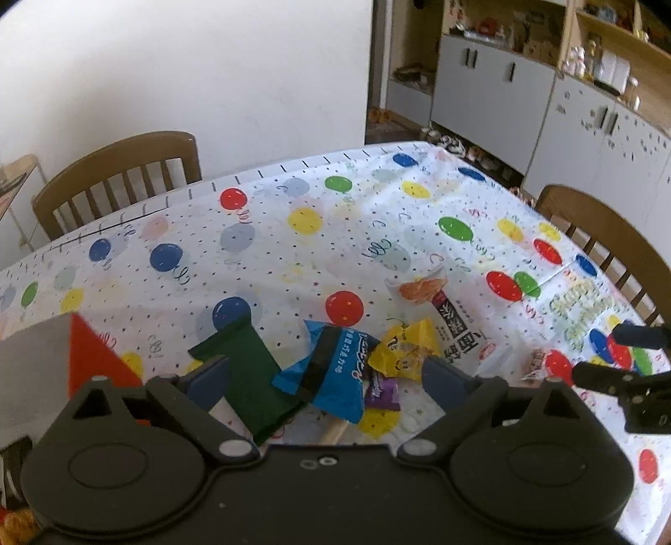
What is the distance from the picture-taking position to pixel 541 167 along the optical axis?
152.7 cm

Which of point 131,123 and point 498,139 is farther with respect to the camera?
point 498,139

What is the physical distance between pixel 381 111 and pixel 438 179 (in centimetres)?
255.8

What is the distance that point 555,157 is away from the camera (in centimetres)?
140.2

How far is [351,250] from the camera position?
343 millimetres

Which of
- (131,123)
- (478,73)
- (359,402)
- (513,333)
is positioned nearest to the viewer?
(359,402)

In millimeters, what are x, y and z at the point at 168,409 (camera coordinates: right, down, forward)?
(-43, 33, 71)

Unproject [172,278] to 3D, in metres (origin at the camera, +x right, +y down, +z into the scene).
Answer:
(-0.172, -0.009, 0.313)

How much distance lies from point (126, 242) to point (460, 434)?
0.43 m

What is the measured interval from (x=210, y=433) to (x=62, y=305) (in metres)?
0.37

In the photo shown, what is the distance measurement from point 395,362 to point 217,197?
33.0 cm

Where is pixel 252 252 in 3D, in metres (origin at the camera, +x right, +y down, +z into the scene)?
(-0.086, -0.037, 0.339)

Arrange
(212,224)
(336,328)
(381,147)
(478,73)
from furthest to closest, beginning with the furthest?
1. (478,73)
2. (381,147)
3. (212,224)
4. (336,328)

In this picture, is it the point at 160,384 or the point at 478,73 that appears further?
the point at 478,73

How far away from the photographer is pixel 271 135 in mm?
1040

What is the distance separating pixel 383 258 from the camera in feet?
1.10

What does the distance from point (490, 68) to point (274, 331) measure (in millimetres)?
2201

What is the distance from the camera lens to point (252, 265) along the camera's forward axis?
1.072ft

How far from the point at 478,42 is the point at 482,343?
7.391 ft

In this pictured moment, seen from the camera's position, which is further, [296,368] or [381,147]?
[381,147]

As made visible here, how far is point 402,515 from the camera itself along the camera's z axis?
0.04 meters

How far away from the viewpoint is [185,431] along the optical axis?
2.48 inches

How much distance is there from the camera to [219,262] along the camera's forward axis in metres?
0.33
